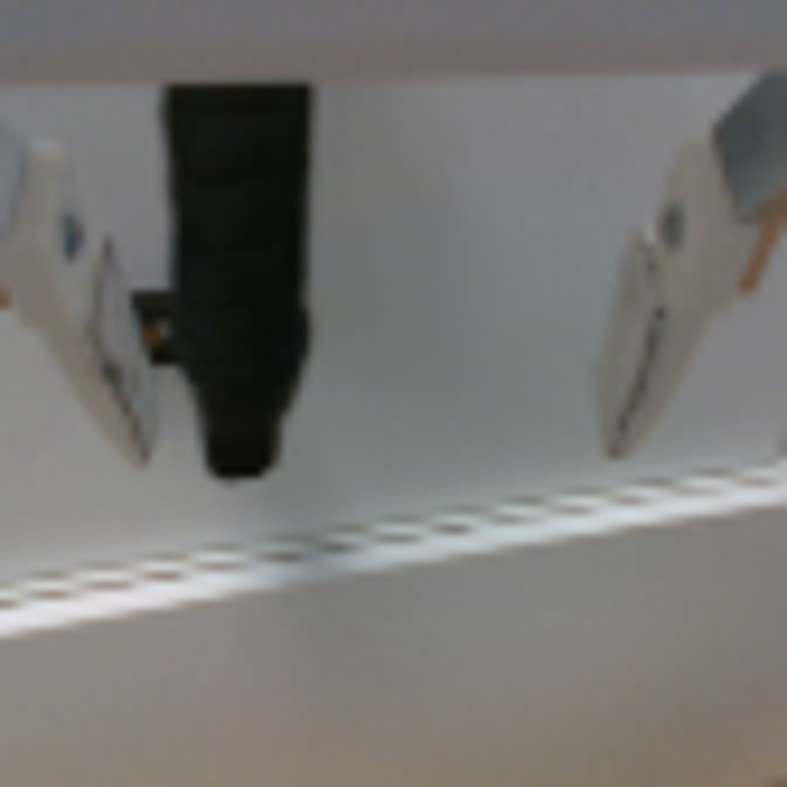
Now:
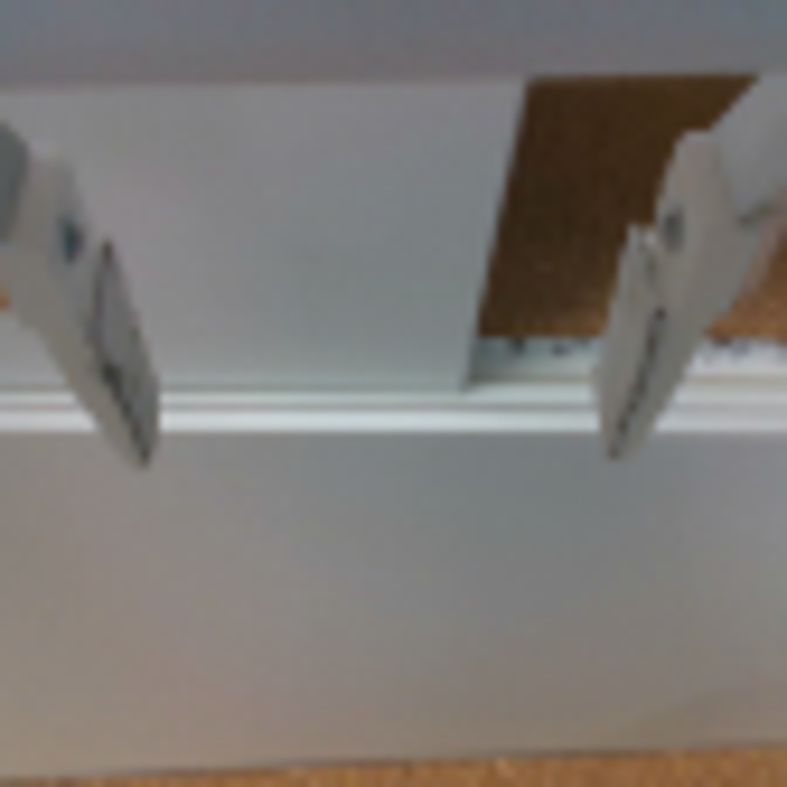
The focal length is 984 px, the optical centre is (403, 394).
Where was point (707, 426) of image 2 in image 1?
out of view
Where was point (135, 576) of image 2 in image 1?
[486, 688]
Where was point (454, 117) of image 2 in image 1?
out of view
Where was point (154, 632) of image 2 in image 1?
[486, 739]
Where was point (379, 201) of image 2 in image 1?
[761, 307]
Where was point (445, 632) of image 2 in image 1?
[733, 690]
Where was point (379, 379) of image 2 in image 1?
[719, 465]
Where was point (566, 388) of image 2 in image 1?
out of view
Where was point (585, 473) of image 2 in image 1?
out of view
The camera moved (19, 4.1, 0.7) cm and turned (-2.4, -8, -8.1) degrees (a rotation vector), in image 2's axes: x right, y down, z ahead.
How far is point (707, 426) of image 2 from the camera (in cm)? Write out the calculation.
Same point in image 1: out of view, so can't triangulate
Estimated depth ≈ 39.2 cm
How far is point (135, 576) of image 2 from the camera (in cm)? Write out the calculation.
Same point in image 1: (486, 688)
Lens distortion: small
With the camera's turn undone = (486, 688) rotated by (2.4, 8, 8.1) degrees = (585, 667)
Parallax in x = 585 - 135 = 450 px
Pixels from centre = 585 - 403 = 182 px
Depth = (focal length * move right - pixels from centre * move ahead) / parallax = (984 * 19 - 182 * 0.7) / 450 = (18696 - 127.4) / 450 = 18568.6 / 450 = 41.3 cm
